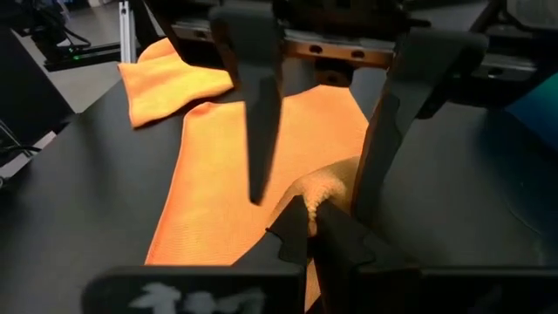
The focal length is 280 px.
Operator: How far is the surface at x=411, y=159 from where the picture was taken?
A) 0.434 m
B) 0.784 m
C) 0.240 m
D) 0.133 m
Robot: C)
Operator: Which one is less deep in the scene, the surface at x=292, y=22 or the surface at x=39, y=138?
A) the surface at x=39, y=138
B) the surface at x=292, y=22
Robot: B)
Operator: I'd like the distance from the camera to the surface at x=336, y=267.
A) 0.013 m
B) 0.069 m
C) 0.022 m
D) 0.039 m
Robot: B)
Operator: What's the z-distance of the surface at x=256, y=29 from the camera?
A) 0.083 m
B) 0.118 m
Robot: B)
Operator: Tell me the distance between the camera and the surface at x=250, y=231.
A) 0.355 m
B) 0.210 m
C) 0.125 m
Robot: B)
